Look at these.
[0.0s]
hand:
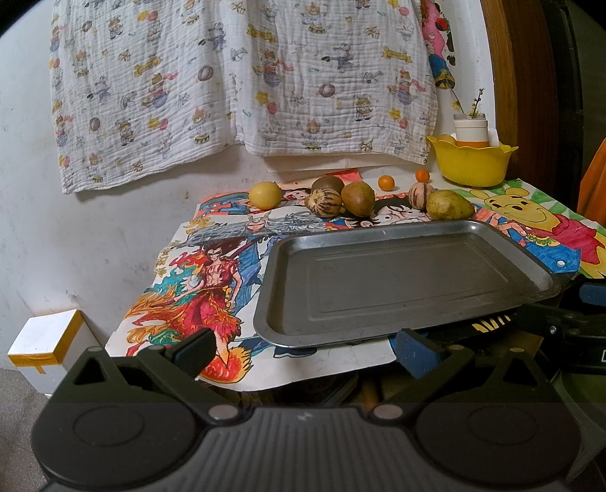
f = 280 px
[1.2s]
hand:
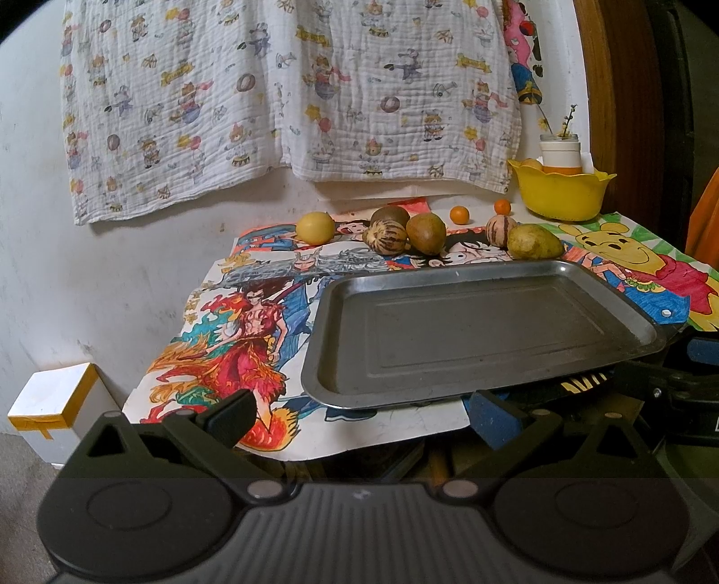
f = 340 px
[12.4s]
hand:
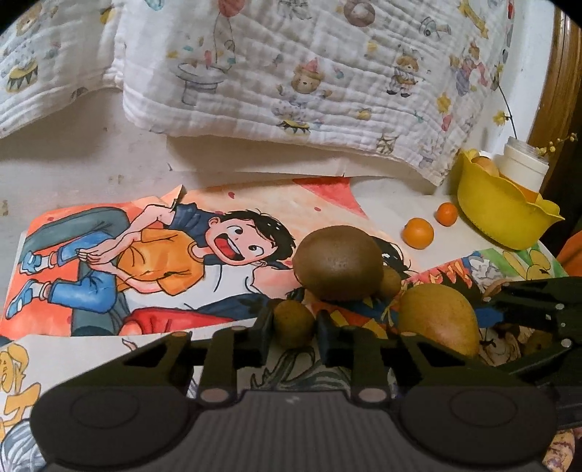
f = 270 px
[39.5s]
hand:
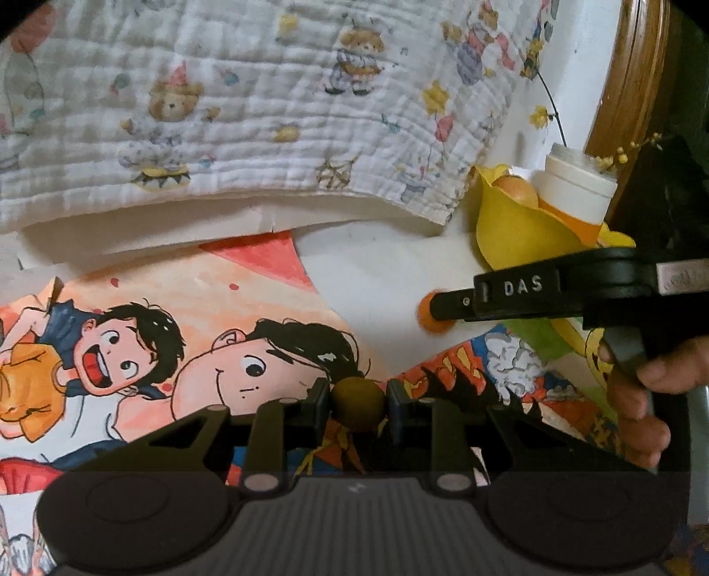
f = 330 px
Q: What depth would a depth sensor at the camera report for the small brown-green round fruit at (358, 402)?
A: ~13.6 centimetres
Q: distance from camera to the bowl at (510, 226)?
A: ~28.7 centimetres
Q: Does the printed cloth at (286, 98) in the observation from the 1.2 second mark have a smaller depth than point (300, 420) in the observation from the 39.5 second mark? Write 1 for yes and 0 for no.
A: 0
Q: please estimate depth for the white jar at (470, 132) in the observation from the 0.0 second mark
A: ~48.8 centimetres
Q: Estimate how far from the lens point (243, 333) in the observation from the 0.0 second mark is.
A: ~24.7 centimetres
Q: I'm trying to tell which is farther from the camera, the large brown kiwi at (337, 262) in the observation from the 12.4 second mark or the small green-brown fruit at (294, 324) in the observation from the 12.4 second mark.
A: the large brown kiwi
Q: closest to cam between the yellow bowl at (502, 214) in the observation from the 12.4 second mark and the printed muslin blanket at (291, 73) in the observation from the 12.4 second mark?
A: the printed muslin blanket
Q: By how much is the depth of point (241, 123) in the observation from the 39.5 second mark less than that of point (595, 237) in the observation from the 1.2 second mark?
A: 29.9 centimetres
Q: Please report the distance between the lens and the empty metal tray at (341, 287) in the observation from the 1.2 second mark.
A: ~36.9 centimetres
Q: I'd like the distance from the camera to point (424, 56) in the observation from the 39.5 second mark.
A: ~19.7 centimetres
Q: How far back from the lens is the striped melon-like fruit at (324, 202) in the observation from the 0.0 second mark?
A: ~43.6 centimetres
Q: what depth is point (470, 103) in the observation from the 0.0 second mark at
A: ~58.7 centimetres
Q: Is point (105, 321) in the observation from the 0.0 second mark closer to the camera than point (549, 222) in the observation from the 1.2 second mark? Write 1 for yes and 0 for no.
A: 0
